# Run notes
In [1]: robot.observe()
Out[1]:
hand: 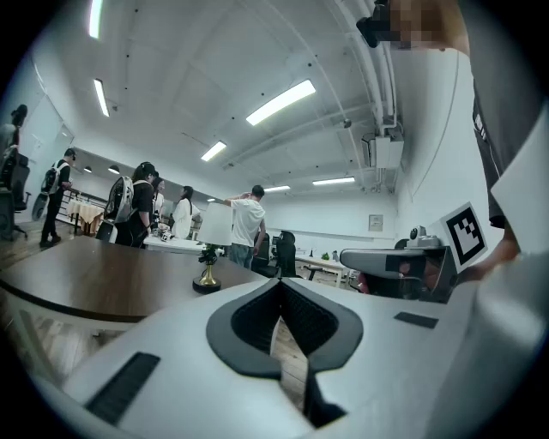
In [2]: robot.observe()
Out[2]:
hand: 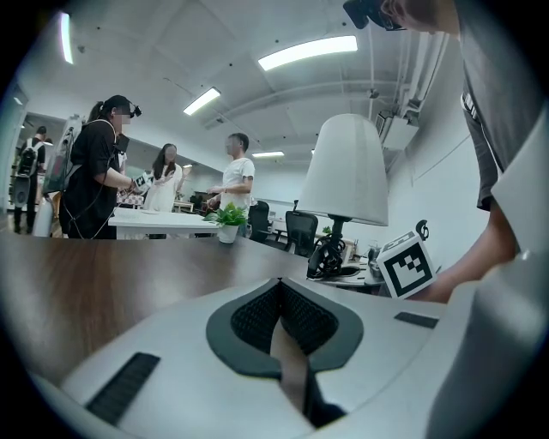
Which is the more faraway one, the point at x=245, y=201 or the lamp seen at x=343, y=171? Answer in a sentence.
Out of the point at x=245, y=201 and the lamp seen at x=343, y=171, the one further from the camera is the point at x=245, y=201.
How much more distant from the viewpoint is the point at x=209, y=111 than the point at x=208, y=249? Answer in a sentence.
The point at x=209, y=111 sits deeper in the scene than the point at x=208, y=249, by 7.4ft.
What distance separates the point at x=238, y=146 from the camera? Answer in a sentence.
The z-distance from the camera to the point at x=238, y=146 is 4.1ft.
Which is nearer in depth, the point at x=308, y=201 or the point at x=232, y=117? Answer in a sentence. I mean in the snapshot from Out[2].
In the comparison between the point at x=308, y=201 and the point at x=232, y=117, the closer to the camera is the point at x=308, y=201.
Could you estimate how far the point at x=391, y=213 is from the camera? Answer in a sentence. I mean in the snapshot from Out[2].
The range from the camera to the point at x=391, y=213 is 9.4ft.
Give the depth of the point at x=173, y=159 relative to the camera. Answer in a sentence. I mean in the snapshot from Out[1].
Relative to the camera, the point at x=173, y=159 sits at a depth of 10.7ft.
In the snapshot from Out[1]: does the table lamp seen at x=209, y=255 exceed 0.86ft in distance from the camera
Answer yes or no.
Yes
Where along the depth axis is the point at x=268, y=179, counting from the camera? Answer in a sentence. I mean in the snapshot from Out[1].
The depth of the point at x=268, y=179 is 16.7ft.
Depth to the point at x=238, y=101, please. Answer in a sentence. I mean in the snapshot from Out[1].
From where the picture was taken, the point at x=238, y=101 is about 6.8ft away.
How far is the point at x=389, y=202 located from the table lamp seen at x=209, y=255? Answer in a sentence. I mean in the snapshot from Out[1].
The point at x=389, y=202 and the table lamp seen at x=209, y=255 are 16.1ft apart.
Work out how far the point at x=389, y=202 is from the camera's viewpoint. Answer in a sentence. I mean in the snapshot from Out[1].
The camera sees the point at x=389, y=202 at a depth of 11.1ft.
